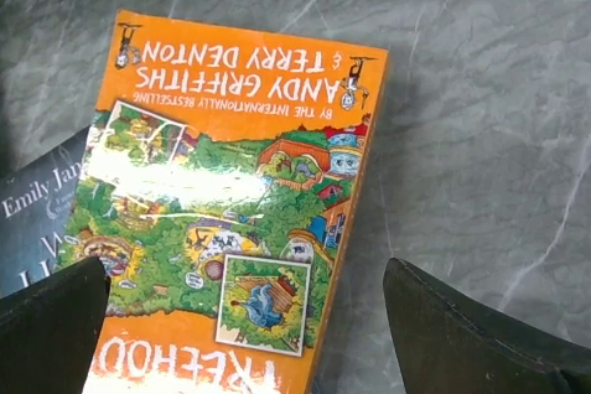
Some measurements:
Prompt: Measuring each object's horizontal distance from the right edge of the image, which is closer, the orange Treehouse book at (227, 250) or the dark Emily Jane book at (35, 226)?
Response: The orange Treehouse book.

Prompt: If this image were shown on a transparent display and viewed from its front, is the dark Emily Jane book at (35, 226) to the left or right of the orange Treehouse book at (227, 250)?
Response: Left.

